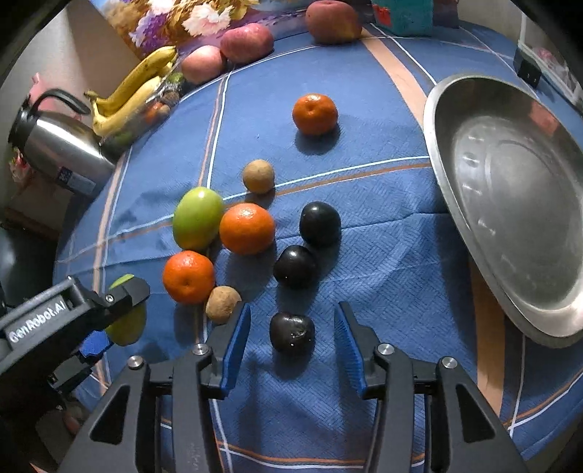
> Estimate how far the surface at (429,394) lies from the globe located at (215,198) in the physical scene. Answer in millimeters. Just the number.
not found
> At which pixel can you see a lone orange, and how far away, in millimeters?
(315,113), 145 millimetres
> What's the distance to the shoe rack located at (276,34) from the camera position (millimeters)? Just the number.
not visible
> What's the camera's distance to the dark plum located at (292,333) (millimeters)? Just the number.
120
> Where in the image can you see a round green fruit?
(197,217)
